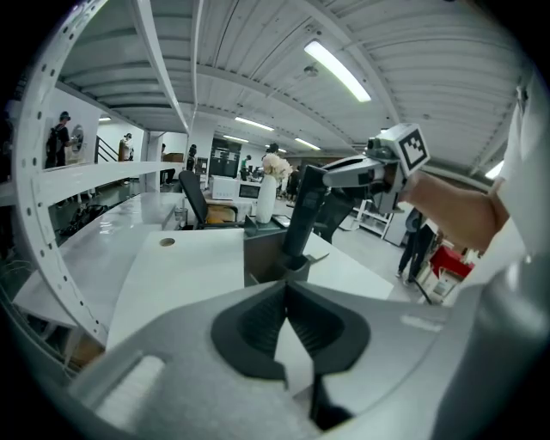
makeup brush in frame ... No.
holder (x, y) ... <263, 257>
